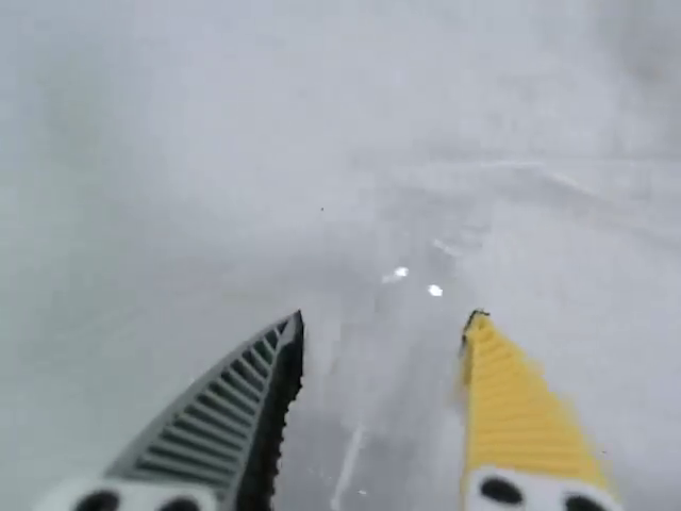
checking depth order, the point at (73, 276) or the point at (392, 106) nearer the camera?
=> Comparing how far the point at (73, 276) and the point at (392, 106) are from the camera, the nearer is the point at (392, 106).
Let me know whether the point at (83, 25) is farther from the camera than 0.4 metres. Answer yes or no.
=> no
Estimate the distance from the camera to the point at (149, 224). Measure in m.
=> From the viewpoint of this photo, the point at (149, 224) is 0.181 metres away.
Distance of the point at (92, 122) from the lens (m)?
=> The point at (92, 122) has a depth from the camera of 0.173 metres.
